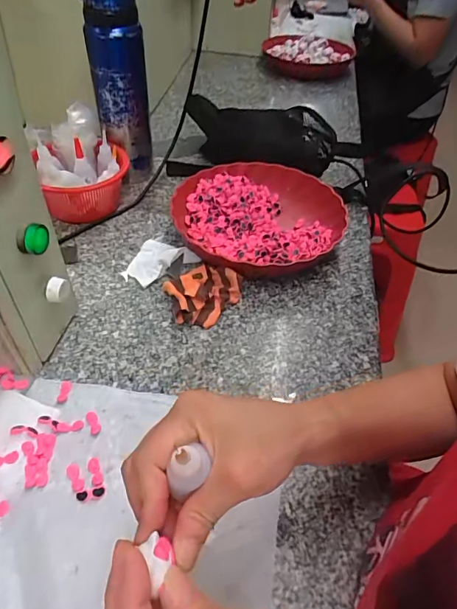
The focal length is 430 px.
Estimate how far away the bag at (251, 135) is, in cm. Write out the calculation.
Edge pixels: (166, 172), (360, 145)
True span ≈ 34.0 cm
Apparent span = √((360 − 166)² + (172 − 145)²) = 196 px
Depth = focal length × true span ÷ apparent span = 430 × 34.0 ÷ 196 = 74.6 cm
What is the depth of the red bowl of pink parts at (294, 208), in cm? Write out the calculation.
Edge pixels: (170, 215), (347, 215)
True span ≈ 25.8 cm
Apparent span = 347 − 170 = 177 px
Depth = focal length × true span ÷ apparent span = 430 × 25.8 ÷ 177 = 62.7 cm
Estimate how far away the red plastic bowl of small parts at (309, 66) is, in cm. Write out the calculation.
Edge pixels: (261, 50), (353, 58)
True span ≈ 24.7 cm
Apparent span = √((353 − 261)² + (58 − 50)²) = 92 px
Depth = focal length × true span ÷ apparent span = 430 × 24.7 ÷ 92 = 115.4 cm
